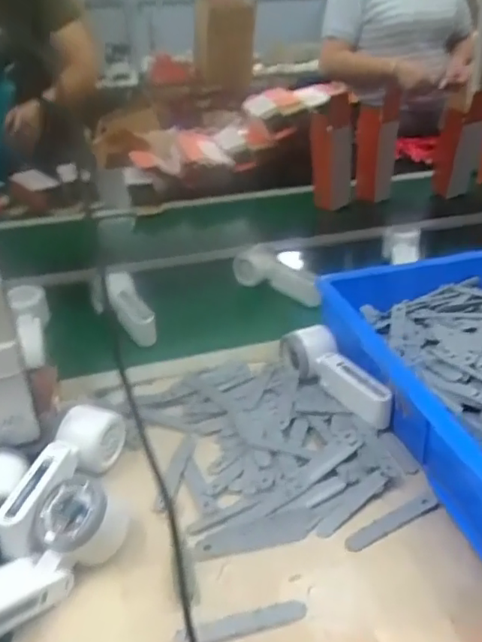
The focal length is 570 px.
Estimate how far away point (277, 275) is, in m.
0.881
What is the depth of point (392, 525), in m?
0.482
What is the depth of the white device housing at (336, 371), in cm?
63.3
